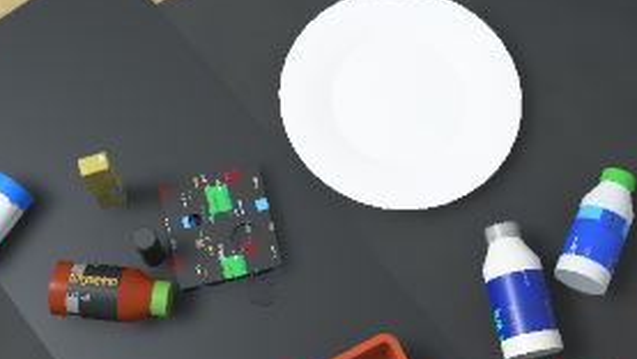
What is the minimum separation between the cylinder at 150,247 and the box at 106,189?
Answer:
4.9 cm
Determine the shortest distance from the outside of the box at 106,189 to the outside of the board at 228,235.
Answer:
3.2 cm
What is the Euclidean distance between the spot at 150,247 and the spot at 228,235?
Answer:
8.2 cm
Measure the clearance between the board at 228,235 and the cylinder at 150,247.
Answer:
0.7 cm
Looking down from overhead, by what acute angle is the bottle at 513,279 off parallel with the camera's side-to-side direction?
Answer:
80°
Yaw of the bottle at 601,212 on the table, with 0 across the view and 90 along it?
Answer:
64°
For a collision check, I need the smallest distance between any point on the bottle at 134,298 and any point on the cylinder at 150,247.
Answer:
1.0 cm
